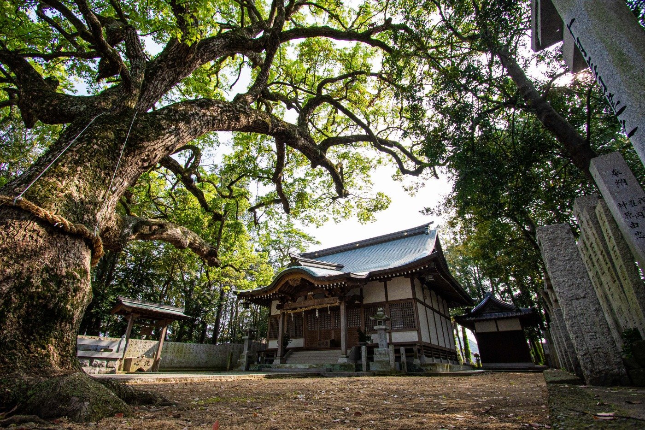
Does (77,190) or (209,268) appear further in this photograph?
(209,268)

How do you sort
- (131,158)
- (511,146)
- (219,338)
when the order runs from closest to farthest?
(131,158)
(511,146)
(219,338)

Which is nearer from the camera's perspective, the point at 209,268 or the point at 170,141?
the point at 170,141

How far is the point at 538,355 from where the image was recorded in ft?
74.8

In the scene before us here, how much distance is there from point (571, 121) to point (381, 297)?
8.70 meters

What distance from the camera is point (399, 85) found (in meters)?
6.68

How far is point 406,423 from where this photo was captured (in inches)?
85.5

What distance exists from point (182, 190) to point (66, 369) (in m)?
9.75

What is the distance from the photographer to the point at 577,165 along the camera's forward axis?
4.84 m

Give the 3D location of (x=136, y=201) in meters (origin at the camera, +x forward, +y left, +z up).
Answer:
(11.83, 7.50, 0.54)

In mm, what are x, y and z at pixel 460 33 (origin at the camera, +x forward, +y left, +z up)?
(5801, -2719, 3580)

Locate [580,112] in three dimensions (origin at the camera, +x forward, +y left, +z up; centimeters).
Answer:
(606, -533, 211)

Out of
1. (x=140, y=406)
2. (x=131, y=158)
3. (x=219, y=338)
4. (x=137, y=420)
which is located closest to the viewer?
(x=137, y=420)

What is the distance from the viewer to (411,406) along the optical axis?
2977 millimetres

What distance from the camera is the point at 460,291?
14727 millimetres

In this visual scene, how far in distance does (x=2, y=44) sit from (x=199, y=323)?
19664 mm

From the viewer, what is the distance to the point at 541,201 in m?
9.80

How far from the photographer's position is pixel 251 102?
5.70 meters

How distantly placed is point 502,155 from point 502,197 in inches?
47.7

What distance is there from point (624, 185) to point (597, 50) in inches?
79.2

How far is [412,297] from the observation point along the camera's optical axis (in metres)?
11.6

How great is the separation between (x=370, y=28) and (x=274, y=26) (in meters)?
2.83

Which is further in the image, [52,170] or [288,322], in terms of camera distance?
[288,322]
